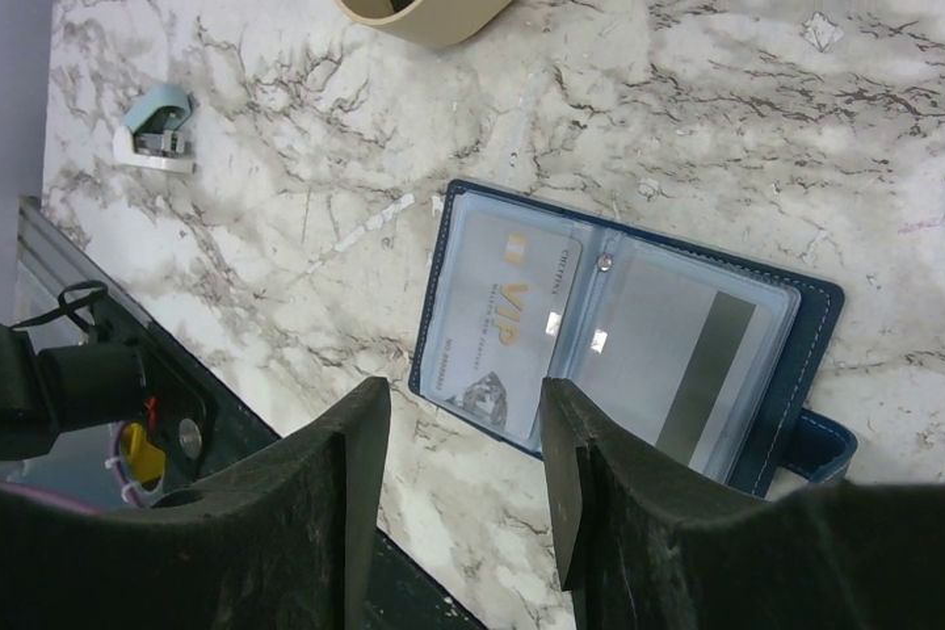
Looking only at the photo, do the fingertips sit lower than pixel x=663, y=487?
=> No.
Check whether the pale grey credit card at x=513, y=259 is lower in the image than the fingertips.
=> No.
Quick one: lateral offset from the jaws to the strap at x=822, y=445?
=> 11.1 cm to the right.
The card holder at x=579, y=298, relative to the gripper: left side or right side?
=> Right.
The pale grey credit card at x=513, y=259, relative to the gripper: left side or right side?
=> Right.
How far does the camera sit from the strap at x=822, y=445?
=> 17.9 cm.
